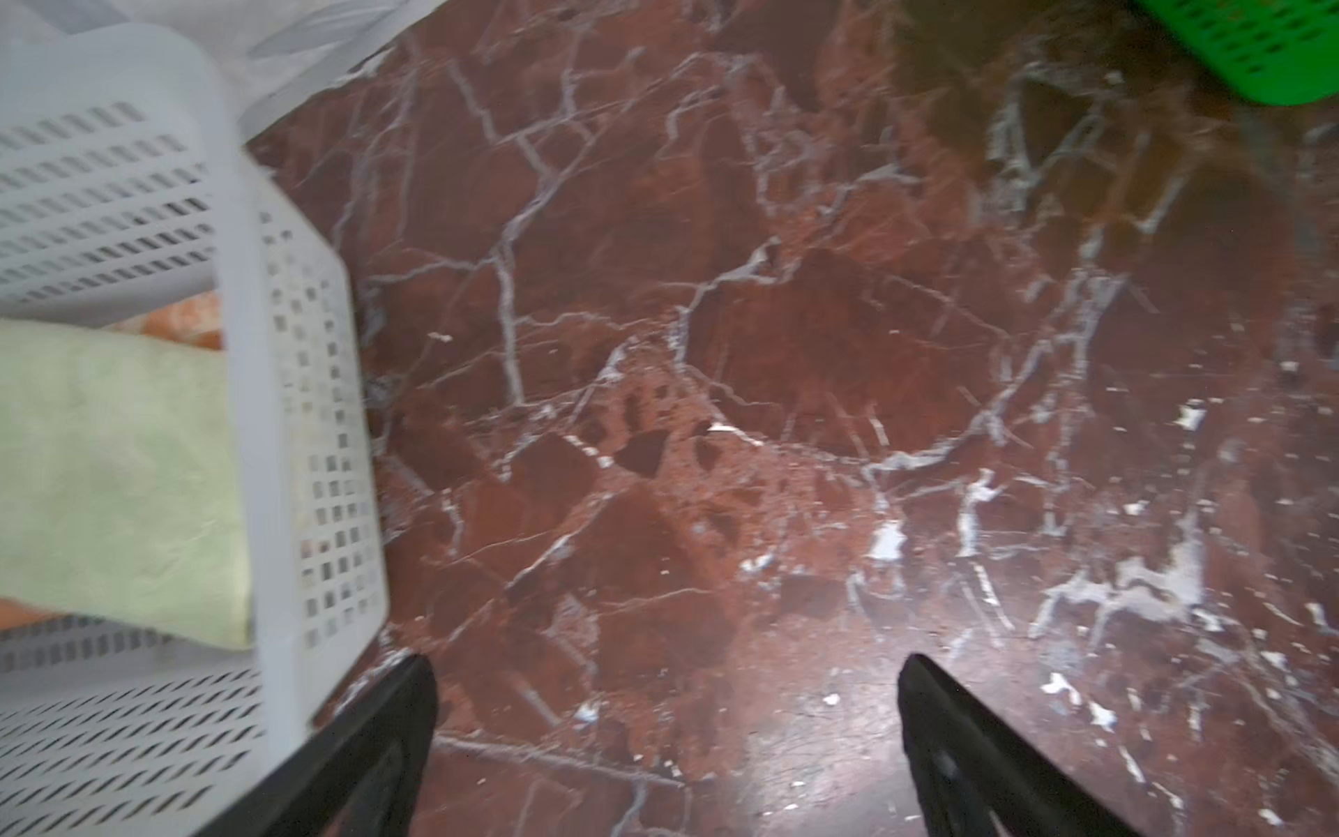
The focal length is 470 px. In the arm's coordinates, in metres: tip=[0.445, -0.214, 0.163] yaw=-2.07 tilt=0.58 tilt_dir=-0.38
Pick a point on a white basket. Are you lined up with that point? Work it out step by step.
White basket: at (146, 725)
Where the gripper would land: (686, 556)
Gap right in the image ~ -0.239 m
Gap up in the image ~ -0.062 m
Image right, in the arm's axes = (cos(yaw), sin(yaw)) = (cos(-2.07), sin(-2.07)) = (-0.479, -0.878)
Image up, in the arm's axes = (-sin(yaw), cos(yaw)) = (0.878, -0.479)
Move = gap right * image right + gap up * image up = -0.239 * (-0.479, -0.878) + (-0.062) * (0.878, -0.479) = (0.060, 0.240) m
New position = tip + move = (0.445, -0.214) + (0.060, 0.240) = (0.505, 0.026) m
Distance to move = sqrt(0.060**2 + 0.240**2) = 0.247 m
Lined up (within 0.02 m)? 0.247 >= 0.02, so no
